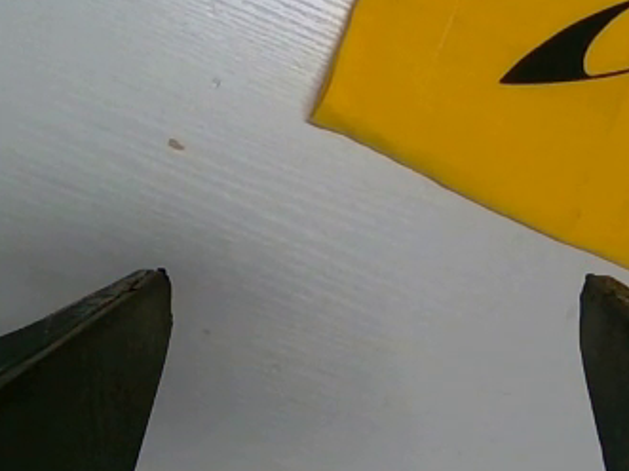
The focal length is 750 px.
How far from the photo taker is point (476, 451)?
0.358 metres

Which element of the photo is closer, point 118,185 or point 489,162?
point 118,185

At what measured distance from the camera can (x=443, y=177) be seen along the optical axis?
32.5cm

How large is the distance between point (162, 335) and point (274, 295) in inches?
6.74

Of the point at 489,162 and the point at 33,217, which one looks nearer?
the point at 33,217

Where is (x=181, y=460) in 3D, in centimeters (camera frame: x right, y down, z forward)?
(-5.7, 9.7, 33.3)

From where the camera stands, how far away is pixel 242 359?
328mm

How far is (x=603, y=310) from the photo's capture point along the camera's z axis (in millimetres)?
127

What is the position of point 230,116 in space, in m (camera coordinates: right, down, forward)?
(-0.033, -0.048, 0.306)

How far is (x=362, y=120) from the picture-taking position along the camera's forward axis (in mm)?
312

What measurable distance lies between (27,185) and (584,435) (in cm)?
28.2

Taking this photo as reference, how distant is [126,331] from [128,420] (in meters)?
0.016

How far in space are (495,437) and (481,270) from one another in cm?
8.5

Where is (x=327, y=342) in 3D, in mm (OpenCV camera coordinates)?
(6, 47, 333)

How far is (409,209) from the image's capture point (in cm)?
32.7

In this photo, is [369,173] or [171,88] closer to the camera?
[171,88]

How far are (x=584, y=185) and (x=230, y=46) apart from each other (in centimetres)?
17.1

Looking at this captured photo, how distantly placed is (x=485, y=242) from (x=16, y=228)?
0.196m

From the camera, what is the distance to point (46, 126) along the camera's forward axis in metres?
0.296

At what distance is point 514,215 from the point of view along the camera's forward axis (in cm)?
33.4

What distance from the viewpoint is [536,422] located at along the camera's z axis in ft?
1.184
